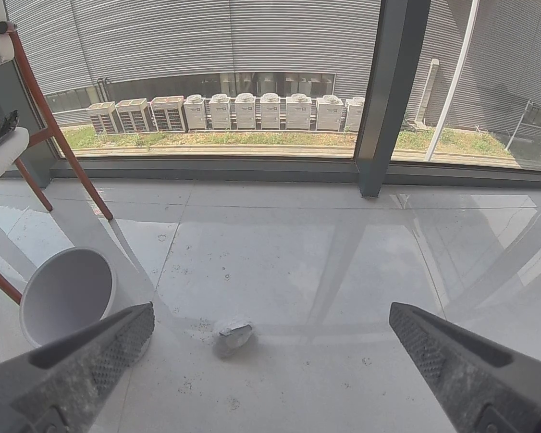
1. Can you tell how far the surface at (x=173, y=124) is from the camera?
around 89.0 cm
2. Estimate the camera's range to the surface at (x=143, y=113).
around 85.8 cm
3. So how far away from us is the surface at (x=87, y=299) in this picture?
around 52.0 cm
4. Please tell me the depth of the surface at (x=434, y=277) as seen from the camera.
around 66.7 cm
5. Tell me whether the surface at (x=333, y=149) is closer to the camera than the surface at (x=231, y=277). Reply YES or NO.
NO
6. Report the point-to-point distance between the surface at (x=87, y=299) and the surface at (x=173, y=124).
around 67.7 cm
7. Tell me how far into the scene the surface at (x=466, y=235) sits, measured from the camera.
around 76.6 cm
